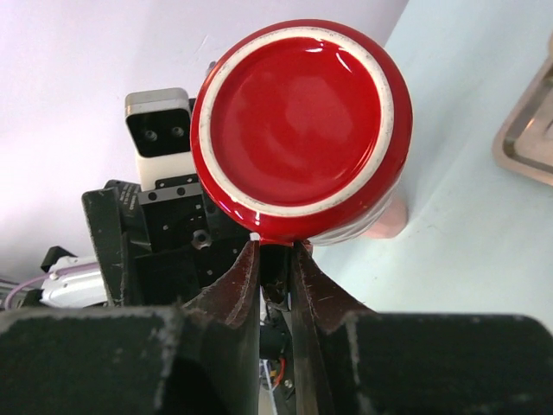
How wide must the gripper open to fit around the red mug? About 2.9 in across.
